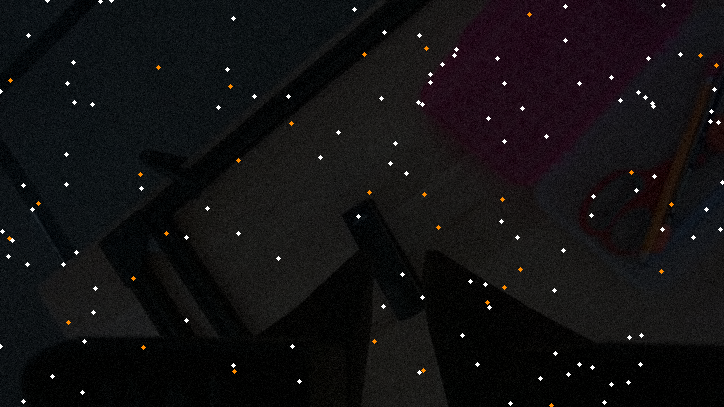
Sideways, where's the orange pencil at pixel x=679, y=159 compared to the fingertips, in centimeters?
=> right: 27.3 centimeters
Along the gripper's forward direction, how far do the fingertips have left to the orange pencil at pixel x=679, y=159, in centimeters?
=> 22.7 centimeters
